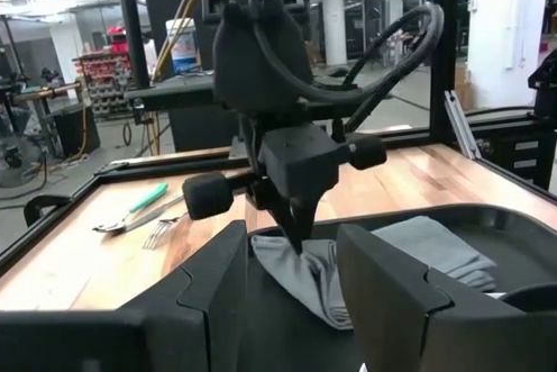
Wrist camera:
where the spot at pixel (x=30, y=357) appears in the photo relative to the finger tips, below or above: below
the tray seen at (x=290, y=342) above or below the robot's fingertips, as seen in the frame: below
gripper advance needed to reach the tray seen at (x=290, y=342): 14.4 centimeters
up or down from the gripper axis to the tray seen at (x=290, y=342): down
